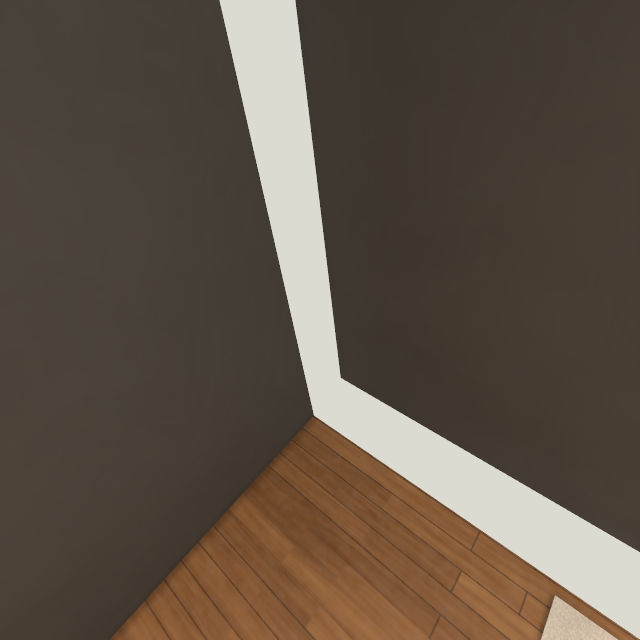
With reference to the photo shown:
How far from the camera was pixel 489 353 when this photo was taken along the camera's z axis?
134.1cm

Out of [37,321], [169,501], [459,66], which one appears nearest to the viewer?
[37,321]

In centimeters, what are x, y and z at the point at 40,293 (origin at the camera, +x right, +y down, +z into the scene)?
(-61.8, -5.9, 79.6)

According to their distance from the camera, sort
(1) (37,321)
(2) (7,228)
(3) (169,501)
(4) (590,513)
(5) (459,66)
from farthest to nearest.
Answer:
(4) (590,513) > (3) (169,501) > (5) (459,66) > (1) (37,321) > (2) (7,228)

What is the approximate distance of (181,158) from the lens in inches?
36.29

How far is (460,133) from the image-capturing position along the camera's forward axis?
0.961 metres

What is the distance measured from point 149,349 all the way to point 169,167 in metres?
0.512

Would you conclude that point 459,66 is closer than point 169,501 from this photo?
Yes

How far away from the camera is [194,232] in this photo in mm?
1031

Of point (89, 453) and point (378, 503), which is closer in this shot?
point (89, 453)

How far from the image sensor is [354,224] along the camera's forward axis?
140.4cm

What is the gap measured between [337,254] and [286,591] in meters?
1.420

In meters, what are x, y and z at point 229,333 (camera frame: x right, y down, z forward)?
(-0.325, 0.049, 1.292)

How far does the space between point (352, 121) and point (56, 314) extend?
39.29 inches

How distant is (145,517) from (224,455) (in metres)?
0.353

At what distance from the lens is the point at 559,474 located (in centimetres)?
147.6

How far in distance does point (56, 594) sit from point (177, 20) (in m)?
1.658

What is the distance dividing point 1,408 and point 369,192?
1199 mm

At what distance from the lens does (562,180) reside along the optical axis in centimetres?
87.3

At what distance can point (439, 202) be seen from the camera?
1.117 meters

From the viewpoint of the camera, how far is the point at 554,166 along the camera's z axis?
867 millimetres

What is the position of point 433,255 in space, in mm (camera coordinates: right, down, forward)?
(394, -224, 1247)

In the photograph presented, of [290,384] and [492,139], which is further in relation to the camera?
[290,384]
